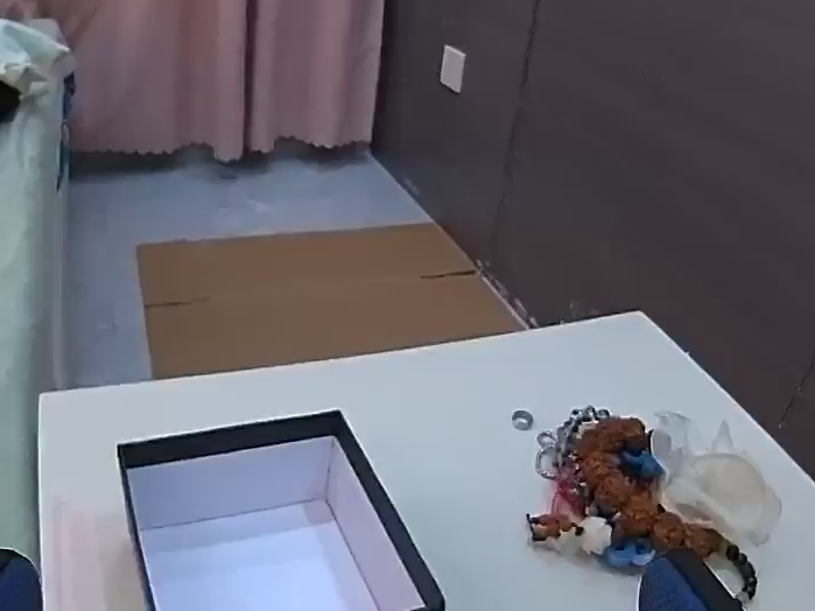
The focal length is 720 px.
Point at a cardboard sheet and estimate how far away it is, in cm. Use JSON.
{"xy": [268, 299], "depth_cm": 135.6}
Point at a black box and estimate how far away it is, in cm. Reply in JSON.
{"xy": [287, 589], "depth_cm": 31.5}
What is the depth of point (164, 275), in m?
1.399
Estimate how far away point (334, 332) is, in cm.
127.4
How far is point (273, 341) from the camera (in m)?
1.246
